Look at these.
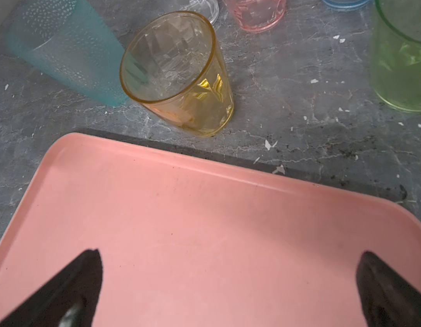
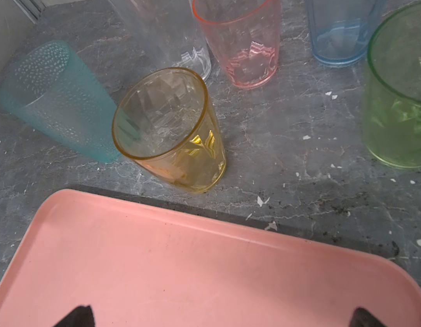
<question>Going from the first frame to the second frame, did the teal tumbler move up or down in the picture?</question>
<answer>down</answer>
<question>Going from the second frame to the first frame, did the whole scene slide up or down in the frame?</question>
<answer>up</answer>
